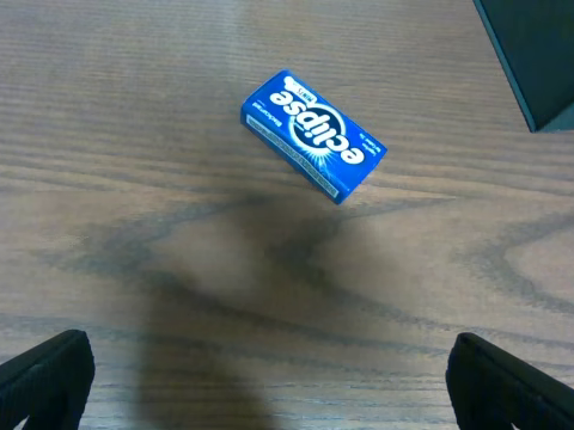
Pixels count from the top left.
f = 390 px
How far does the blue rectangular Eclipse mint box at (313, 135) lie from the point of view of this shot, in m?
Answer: Looks like 0.209 m.
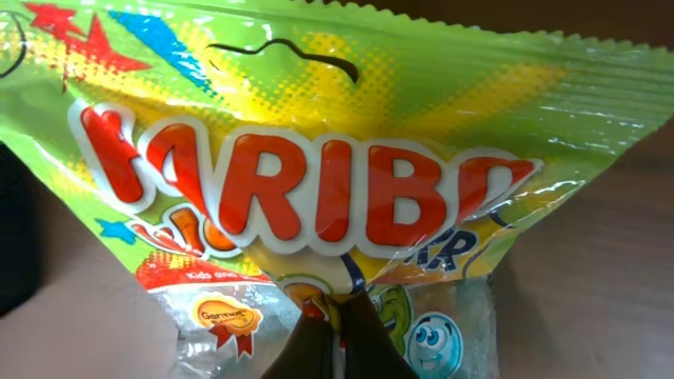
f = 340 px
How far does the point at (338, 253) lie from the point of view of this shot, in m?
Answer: Looks like 0.082 m.
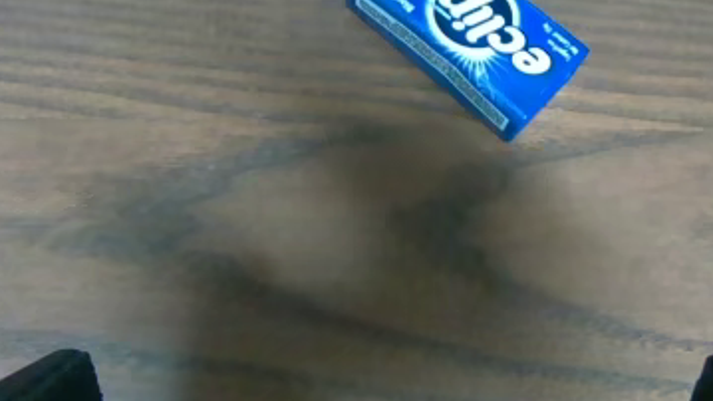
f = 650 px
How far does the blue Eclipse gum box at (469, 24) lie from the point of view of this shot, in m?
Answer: Looks like 0.204 m.
